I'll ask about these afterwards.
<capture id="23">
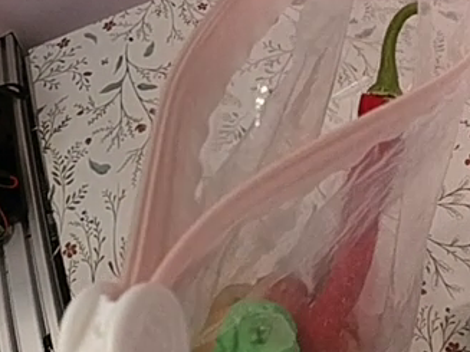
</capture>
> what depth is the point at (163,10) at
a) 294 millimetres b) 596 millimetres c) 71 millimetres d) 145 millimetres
b)
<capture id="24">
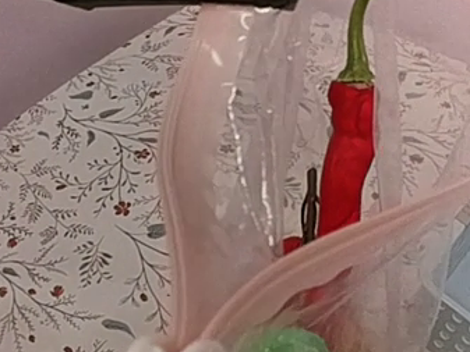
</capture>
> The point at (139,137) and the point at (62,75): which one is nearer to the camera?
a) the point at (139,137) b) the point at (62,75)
a)
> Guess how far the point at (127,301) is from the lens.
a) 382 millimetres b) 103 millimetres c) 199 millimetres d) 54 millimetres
a)
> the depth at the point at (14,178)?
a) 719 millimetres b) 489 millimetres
b)
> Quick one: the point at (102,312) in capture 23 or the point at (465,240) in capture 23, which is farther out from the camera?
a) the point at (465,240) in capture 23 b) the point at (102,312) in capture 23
a)
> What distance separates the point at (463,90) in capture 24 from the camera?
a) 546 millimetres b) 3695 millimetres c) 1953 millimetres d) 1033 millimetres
a)
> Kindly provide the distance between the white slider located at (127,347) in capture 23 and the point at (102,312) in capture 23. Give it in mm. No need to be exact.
5 millimetres
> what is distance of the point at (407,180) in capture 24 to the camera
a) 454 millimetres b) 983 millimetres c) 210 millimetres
a)
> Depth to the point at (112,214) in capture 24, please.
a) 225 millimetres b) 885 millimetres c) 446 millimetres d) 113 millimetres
c)
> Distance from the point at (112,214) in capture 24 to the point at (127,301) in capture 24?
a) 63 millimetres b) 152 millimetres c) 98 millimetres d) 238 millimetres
c)
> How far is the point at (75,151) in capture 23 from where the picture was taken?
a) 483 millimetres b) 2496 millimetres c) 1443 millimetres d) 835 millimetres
a)
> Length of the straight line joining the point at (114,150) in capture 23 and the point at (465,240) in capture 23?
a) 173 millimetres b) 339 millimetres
b)
